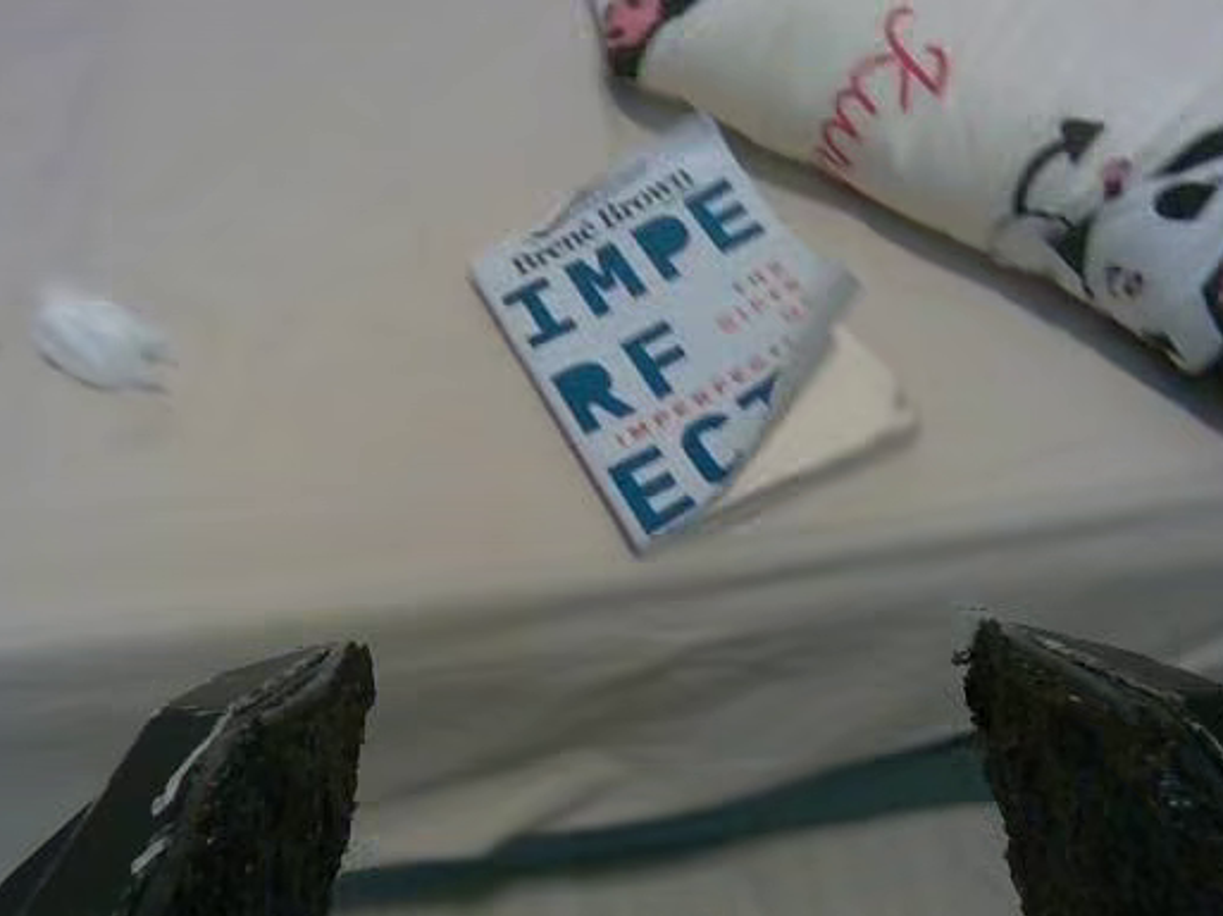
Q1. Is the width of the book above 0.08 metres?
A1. Yes

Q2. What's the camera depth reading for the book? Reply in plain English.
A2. Depth: 0.500 metres.

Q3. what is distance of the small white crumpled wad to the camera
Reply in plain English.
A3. 0.541 metres, roughly.

